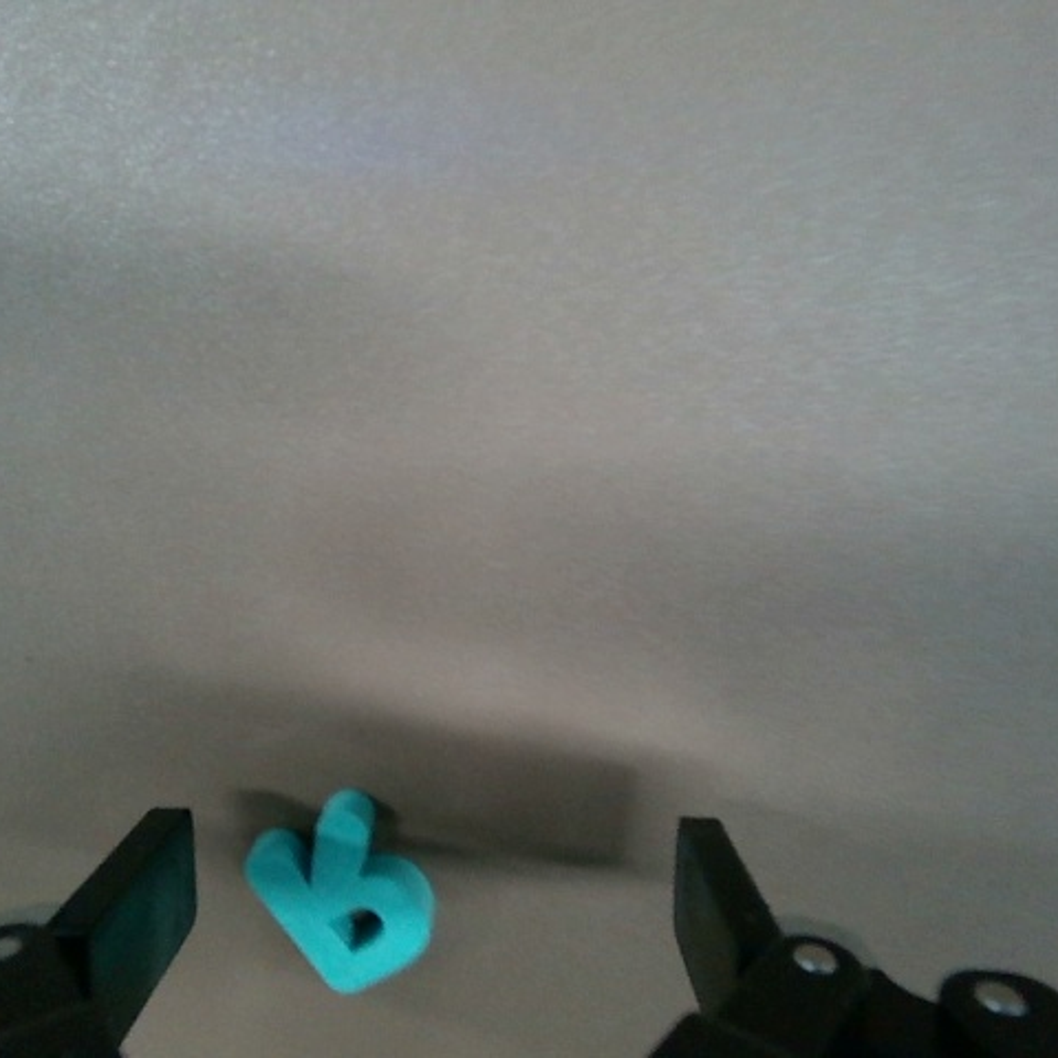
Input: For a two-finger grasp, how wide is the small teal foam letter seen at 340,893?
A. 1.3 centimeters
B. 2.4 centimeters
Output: B
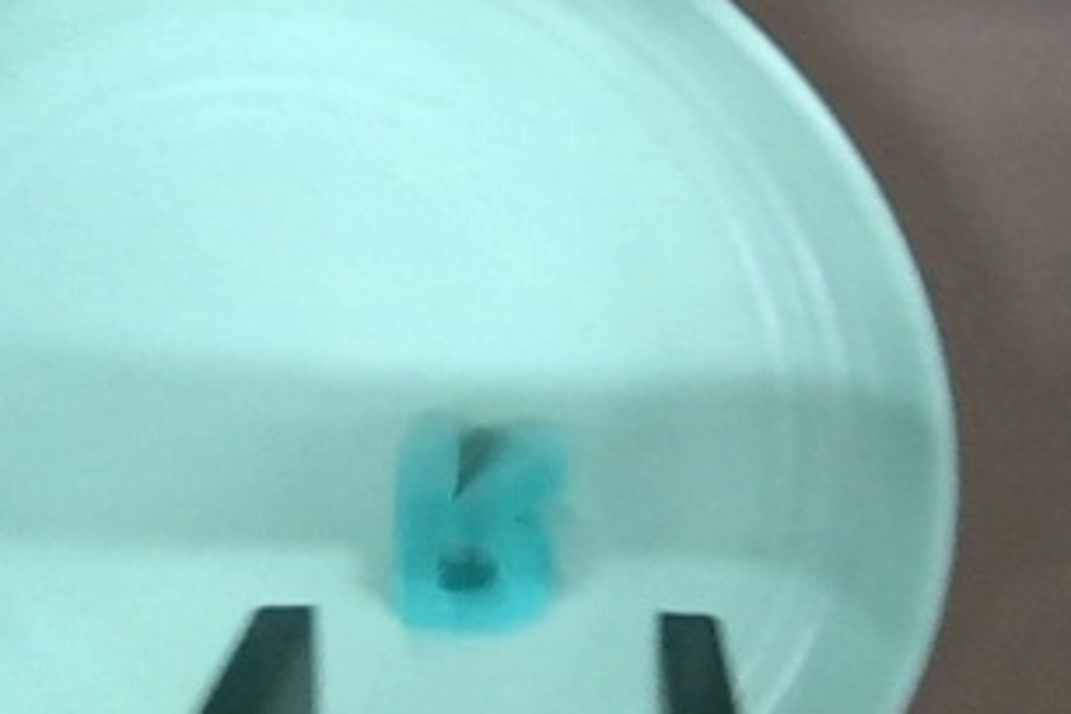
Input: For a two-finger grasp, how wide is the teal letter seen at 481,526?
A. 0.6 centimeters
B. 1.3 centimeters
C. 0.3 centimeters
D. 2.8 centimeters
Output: D
